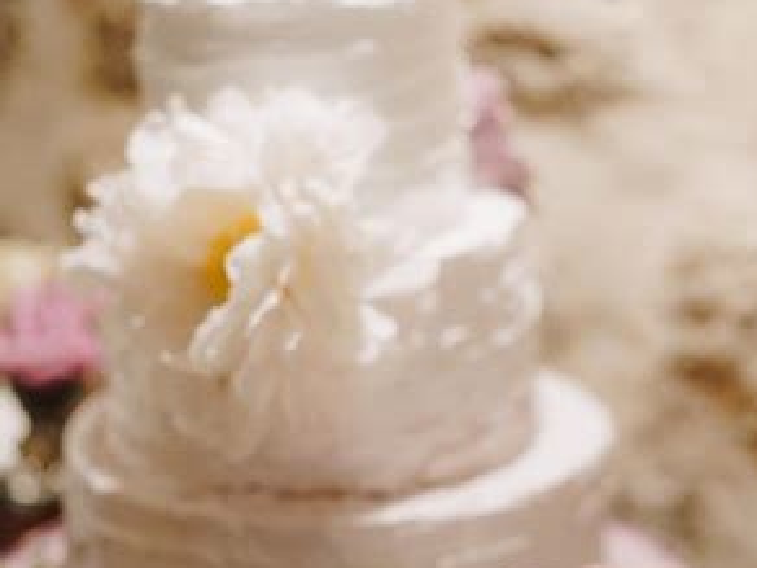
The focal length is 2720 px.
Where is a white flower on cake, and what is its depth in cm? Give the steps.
Location: (242, 250)
Endpoints: (229, 447), (255, 97)
Size in the image = sqrt((255 - 229)**2 + (447 - 97)**2) = 351 px
Real size ~ 16.8 cm
Distance from the camera = focal length * real size / size in the image = 2720 * 16.8 / 351 = 130.2 cm
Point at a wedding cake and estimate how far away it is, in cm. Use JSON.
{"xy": [309, 325], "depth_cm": 129.2}
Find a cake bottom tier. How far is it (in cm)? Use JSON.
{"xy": [320, 545], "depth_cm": 135.2}
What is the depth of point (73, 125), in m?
1.808
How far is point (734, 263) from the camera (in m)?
1.541
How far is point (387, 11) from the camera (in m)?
1.347
